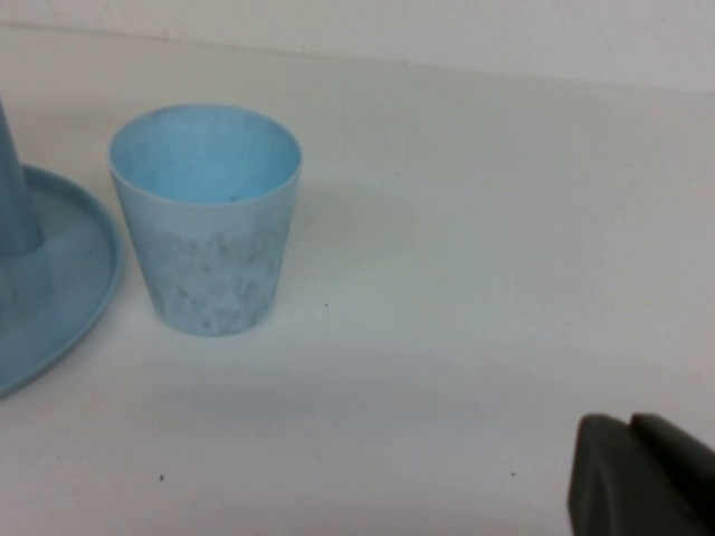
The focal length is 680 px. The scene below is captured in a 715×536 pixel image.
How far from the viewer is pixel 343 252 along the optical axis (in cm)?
38.3

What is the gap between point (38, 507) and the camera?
0.824 ft

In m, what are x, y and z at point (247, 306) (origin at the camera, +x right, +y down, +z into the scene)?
(-0.050, 0.011, 0.313)

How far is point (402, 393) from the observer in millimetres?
312

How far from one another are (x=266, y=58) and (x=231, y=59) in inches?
1.12

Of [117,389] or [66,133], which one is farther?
[66,133]

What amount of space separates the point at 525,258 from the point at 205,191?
0.189 metres

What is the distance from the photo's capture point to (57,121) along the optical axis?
451mm

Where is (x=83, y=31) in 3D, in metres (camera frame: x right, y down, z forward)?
(-0.219, -0.203, 0.552)

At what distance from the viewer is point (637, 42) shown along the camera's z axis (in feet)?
1.916

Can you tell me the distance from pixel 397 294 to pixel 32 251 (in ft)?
0.618

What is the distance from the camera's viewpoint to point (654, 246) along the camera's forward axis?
425 mm

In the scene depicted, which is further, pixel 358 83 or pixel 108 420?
pixel 358 83

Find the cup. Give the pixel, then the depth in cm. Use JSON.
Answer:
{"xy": [207, 218], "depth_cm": 26.0}

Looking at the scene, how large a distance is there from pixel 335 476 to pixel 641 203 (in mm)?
302

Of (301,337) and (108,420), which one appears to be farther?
(301,337)

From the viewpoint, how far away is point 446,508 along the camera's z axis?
0.271 meters

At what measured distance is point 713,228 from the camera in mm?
448
